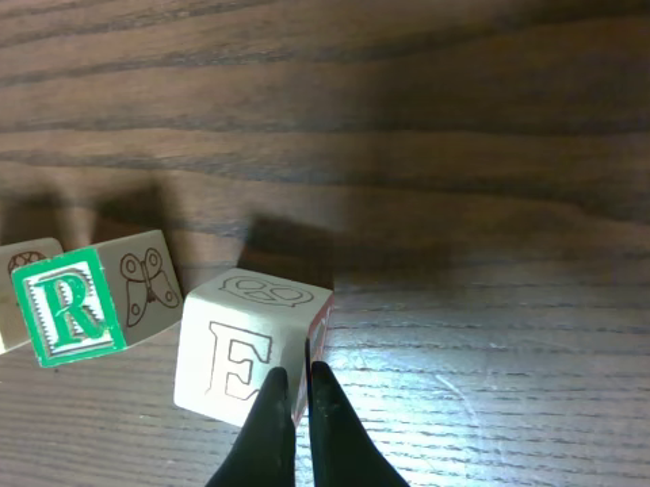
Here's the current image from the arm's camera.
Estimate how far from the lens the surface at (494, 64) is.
0.107 metres from the camera.
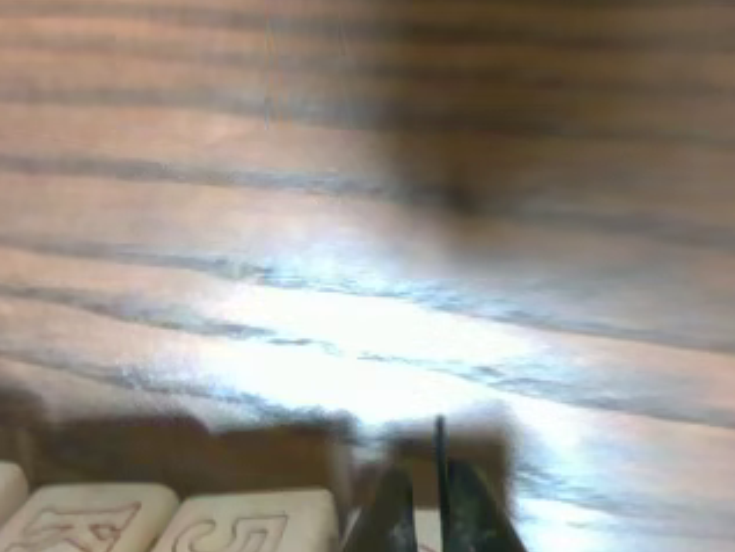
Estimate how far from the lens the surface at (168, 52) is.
0.123 metres from the camera.
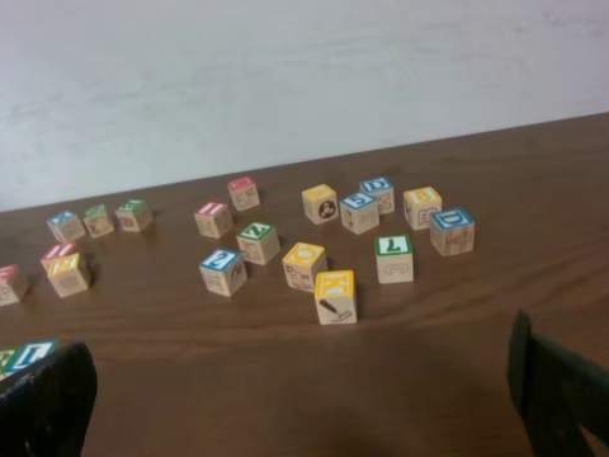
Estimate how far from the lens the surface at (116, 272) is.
0.452 metres from the camera.
